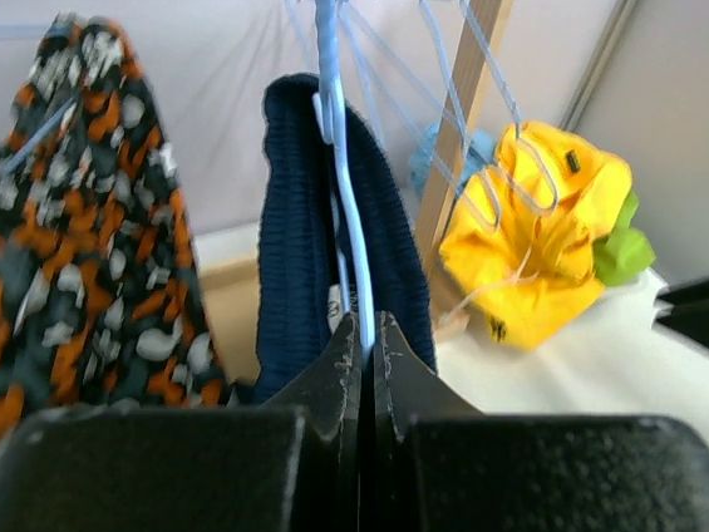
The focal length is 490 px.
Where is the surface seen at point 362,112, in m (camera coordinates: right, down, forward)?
(0.013, -0.258, 0.820)

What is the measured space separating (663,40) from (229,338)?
91.0 centimetres

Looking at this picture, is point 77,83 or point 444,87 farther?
point 444,87

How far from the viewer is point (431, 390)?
3.37 inches

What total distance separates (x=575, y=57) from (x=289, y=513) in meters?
1.098

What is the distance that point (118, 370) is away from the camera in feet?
1.967

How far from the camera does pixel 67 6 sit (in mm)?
541

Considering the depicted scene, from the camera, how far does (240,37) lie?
2.107ft

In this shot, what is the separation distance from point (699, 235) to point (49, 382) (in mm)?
1030

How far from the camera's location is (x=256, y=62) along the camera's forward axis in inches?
26.69

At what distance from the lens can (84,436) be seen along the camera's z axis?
3.4 cm

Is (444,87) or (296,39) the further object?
(444,87)

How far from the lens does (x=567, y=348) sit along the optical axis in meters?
0.779

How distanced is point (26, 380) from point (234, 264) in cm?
39.1

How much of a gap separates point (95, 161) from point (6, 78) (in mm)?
188

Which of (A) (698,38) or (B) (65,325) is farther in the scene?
(A) (698,38)

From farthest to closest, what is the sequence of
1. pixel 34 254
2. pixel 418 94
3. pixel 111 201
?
pixel 418 94 > pixel 111 201 > pixel 34 254

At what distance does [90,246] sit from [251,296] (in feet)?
0.957

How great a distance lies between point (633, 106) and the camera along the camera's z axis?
939 millimetres

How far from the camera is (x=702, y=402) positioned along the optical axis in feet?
2.420

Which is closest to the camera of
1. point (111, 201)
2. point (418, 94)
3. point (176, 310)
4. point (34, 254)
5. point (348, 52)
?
point (34, 254)

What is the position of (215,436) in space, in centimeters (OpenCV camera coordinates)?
(-0.9, 1.2, 3.4)

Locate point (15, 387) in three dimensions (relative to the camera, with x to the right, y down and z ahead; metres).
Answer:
(-0.272, 0.097, 0.403)
